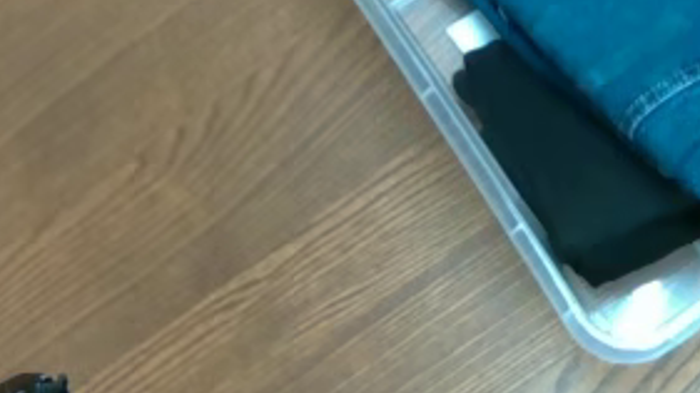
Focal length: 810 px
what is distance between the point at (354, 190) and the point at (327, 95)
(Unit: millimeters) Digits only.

73

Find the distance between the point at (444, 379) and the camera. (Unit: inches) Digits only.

18.5

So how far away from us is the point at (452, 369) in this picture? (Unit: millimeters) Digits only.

469

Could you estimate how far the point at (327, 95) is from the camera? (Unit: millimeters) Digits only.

553

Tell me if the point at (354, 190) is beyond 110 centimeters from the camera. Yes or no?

no

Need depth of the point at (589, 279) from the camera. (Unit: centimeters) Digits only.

41.5

